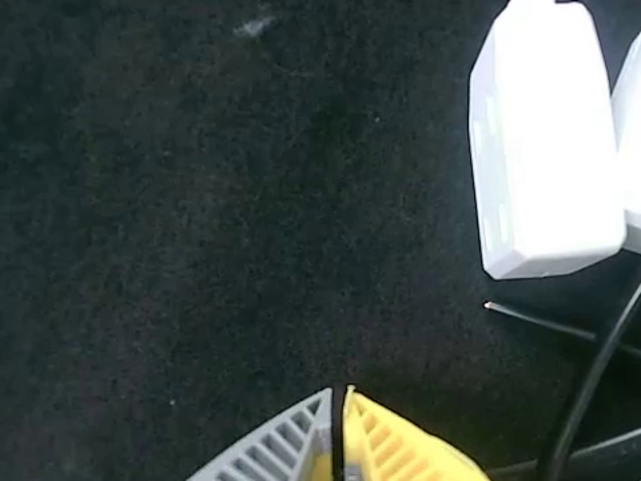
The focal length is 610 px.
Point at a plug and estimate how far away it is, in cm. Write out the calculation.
Position in the image: (541, 132)
Endpoints: (471, 144), (612, 129)
Apparent span = sqrt((612 - 471)^2 + (144 - 129)^2) = 142 px
Actual span ≈ 2.7 cm
Distance from the camera = focal length * actual span / apparent span = 610 * 2.7 / 142 = 11.6 cm
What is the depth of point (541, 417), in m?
0.130
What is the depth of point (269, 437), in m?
0.109
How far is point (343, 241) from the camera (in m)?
0.129
